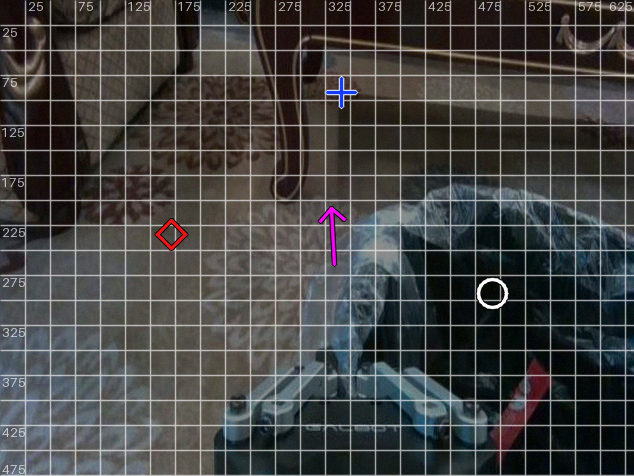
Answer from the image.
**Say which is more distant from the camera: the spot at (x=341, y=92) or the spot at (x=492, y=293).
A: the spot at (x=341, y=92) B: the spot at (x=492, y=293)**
A: the spot at (x=341, y=92)

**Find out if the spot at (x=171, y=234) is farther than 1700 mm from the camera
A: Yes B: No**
B: No

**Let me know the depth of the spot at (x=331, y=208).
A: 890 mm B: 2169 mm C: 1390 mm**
A: 890 mm

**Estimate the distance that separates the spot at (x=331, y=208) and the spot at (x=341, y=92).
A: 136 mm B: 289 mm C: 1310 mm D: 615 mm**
D: 615 mm

